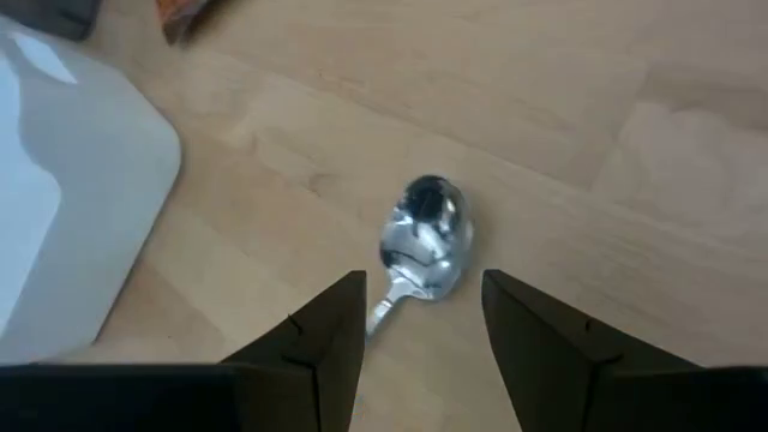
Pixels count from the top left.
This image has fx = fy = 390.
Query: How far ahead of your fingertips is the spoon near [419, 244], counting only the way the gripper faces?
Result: about 0.033 meters
